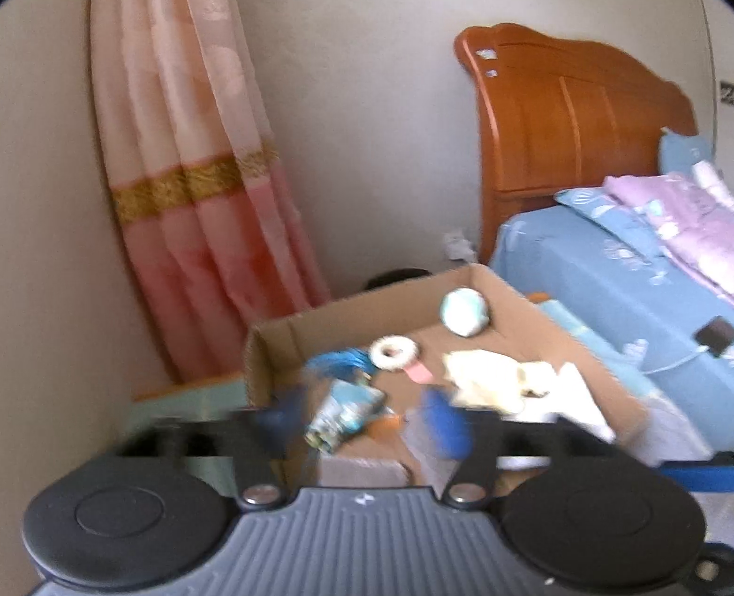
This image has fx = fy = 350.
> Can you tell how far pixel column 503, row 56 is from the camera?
81.1 centimeters
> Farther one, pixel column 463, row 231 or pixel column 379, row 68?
pixel column 463, row 231
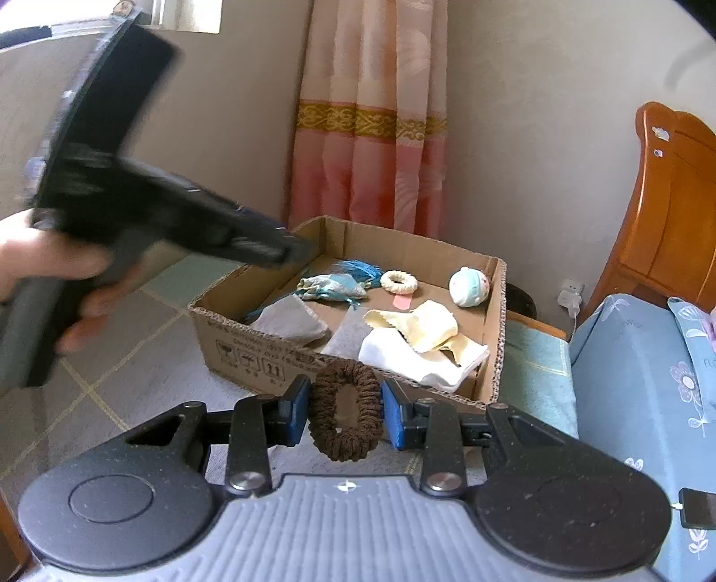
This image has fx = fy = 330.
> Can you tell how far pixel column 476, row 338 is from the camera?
34.9 centimeters
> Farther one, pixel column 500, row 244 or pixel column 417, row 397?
pixel column 500, row 244
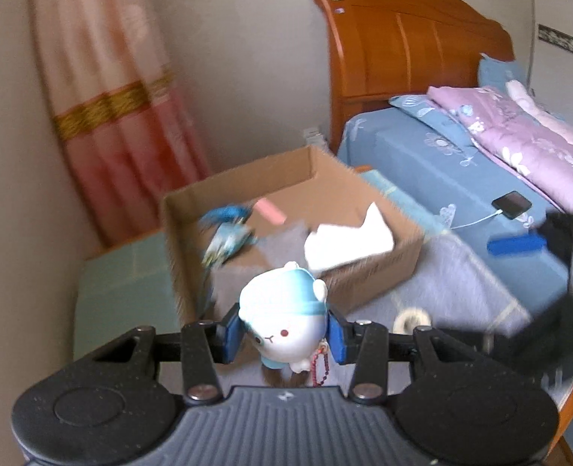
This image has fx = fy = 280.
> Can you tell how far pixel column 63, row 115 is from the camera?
42.3 centimeters
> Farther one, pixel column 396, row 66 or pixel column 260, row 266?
pixel column 396, row 66
